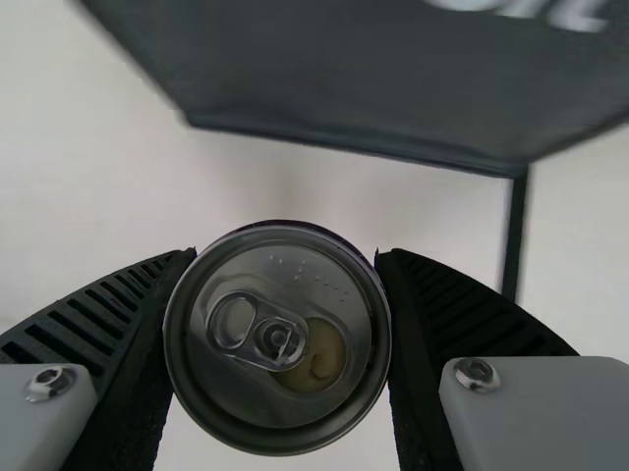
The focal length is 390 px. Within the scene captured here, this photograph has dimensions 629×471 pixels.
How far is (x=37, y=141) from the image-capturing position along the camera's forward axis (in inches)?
13.00

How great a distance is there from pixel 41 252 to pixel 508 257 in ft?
1.291

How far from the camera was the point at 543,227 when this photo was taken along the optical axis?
32.6 centimetres

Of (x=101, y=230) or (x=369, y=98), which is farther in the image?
(x=101, y=230)

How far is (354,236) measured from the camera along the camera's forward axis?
32.4 cm

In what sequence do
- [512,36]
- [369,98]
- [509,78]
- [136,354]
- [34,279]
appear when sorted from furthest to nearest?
[34,279], [369,98], [509,78], [512,36], [136,354]

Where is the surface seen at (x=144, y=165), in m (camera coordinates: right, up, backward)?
(-0.146, 0.060, -0.329)

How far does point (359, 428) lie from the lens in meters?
0.310

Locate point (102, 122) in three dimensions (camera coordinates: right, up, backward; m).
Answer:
(-0.184, 0.098, -0.332)

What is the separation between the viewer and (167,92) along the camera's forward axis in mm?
279

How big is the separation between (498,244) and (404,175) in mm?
99

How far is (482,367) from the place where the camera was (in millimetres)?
66

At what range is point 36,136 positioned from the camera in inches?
13.02

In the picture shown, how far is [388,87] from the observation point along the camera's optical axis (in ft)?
0.718

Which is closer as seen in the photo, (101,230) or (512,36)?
(512,36)

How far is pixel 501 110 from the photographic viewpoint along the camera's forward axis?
22.3 centimetres

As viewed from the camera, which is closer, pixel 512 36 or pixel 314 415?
pixel 314 415

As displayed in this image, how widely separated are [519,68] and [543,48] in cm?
1.7

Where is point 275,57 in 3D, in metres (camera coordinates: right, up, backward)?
(-0.021, 0.096, -0.206)

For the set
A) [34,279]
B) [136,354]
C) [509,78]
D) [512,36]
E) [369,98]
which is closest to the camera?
[136,354]

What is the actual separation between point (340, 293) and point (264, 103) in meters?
0.212

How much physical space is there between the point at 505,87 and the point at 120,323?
205 mm

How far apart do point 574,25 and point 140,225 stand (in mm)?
313
